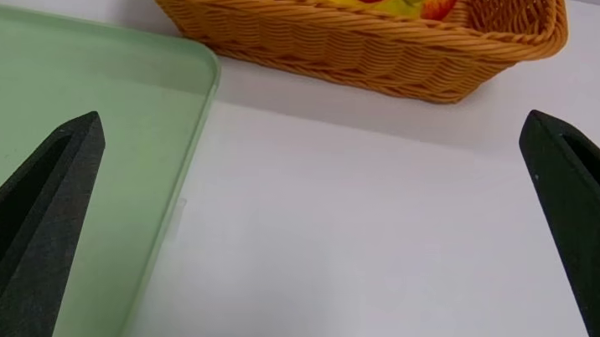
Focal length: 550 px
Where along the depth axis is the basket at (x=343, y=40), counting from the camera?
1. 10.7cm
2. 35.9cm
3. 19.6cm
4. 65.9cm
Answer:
2. 35.9cm
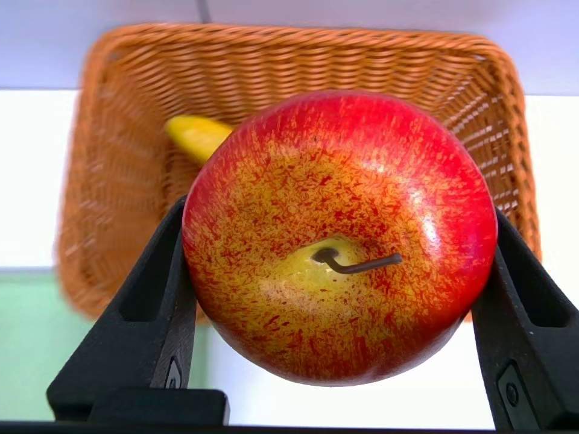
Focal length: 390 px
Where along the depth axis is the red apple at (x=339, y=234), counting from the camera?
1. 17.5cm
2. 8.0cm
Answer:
2. 8.0cm
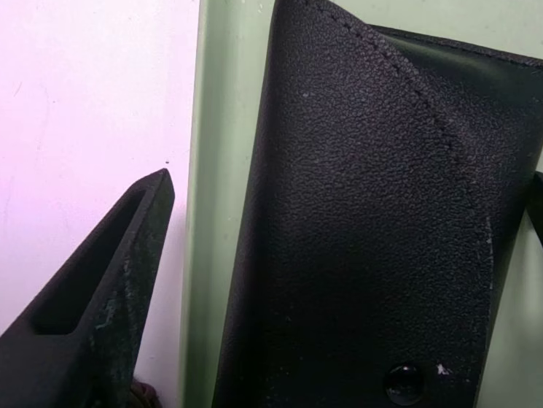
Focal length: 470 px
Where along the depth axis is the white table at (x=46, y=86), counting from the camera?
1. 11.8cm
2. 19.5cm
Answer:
2. 19.5cm
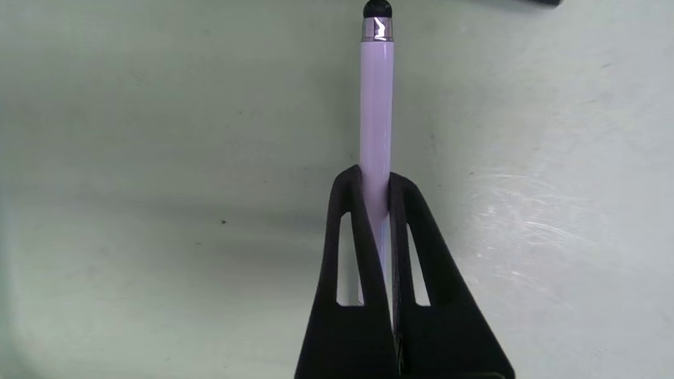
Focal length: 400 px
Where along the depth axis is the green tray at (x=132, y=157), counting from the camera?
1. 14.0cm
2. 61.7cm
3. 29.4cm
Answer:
1. 14.0cm
